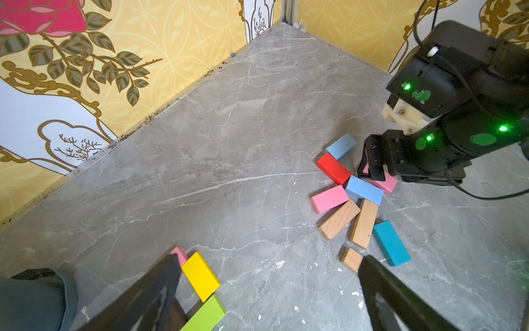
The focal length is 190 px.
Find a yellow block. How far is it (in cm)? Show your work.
Location: (200, 275)
Opposite edges: (188, 259), (212, 293)
Size in the image = √((212 - 188)² + (293 - 259)²) = 42 px
True size ≈ 6.0 cm
Depth = focal length · true size / size in the image = 190 · 6.0 / 42 = 27.1 cm
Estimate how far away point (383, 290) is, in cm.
7.6
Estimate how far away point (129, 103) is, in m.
0.41
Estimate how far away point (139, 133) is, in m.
0.41
